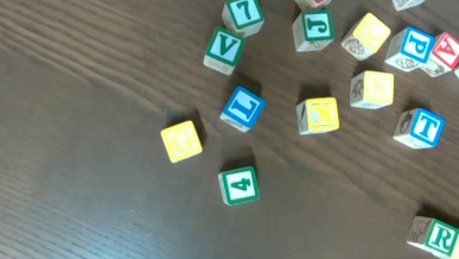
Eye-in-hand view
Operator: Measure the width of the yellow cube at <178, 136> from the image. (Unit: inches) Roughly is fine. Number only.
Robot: 1
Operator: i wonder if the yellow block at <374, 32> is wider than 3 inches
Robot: No.
